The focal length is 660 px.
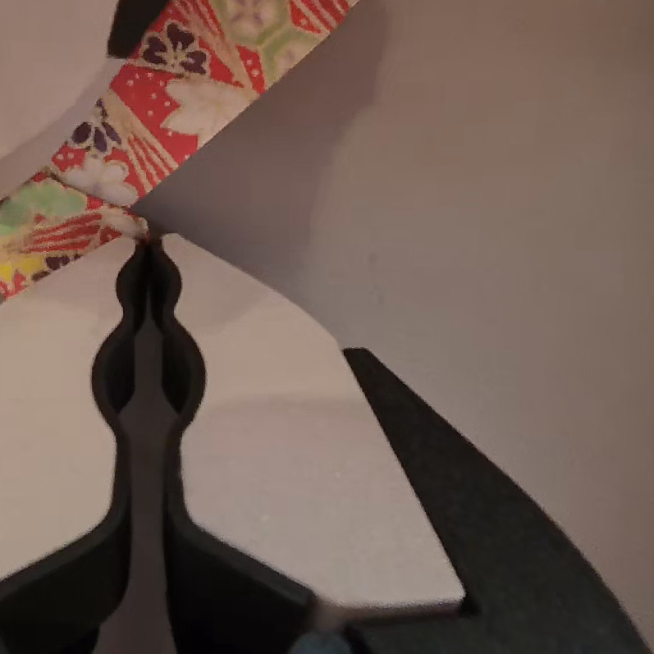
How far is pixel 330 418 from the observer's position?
0.285 ft

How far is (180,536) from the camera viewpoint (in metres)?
0.069

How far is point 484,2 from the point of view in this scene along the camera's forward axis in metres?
0.158

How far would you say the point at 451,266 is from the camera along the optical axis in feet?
0.527

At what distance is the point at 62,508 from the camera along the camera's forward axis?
68mm

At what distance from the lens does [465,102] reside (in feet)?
0.521

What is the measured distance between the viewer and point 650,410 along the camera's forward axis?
17.7 cm
